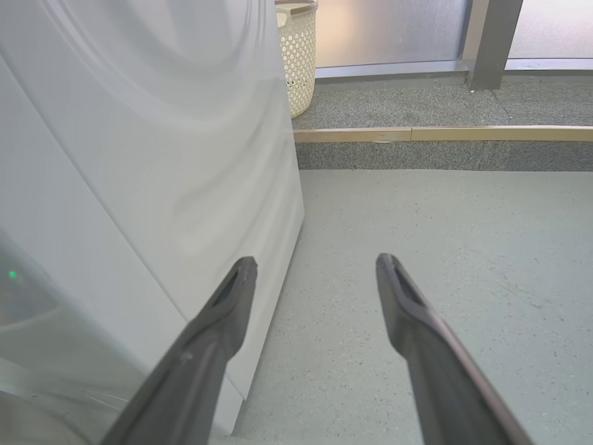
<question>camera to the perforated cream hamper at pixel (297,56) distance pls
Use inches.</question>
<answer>Approximately 29.8 inches.</answer>
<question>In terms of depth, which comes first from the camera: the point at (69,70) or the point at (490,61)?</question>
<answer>I'd say the point at (69,70).</answer>
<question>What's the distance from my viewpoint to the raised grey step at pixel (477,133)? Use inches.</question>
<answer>28.9 inches.</answer>
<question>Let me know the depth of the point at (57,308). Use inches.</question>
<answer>The point at (57,308) sits about 7.1 inches away.</answer>
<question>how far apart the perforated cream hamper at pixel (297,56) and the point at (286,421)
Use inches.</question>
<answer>Roughly 30.3 inches in a straight line.</answer>
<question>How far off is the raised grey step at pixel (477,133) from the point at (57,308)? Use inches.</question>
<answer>The distance is about 33.8 inches.</answer>
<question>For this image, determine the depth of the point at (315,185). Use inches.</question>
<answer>Close to 33.0 inches.</answer>
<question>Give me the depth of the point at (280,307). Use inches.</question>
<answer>Depth: 22.3 inches.</answer>
